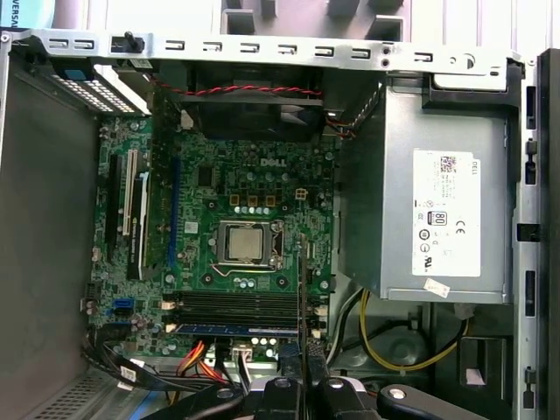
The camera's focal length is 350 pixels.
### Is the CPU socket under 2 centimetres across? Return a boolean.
false

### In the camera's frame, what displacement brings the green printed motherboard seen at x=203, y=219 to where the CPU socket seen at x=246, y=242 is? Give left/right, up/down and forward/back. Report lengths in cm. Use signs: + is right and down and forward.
+4.4, +2.4, -0.6

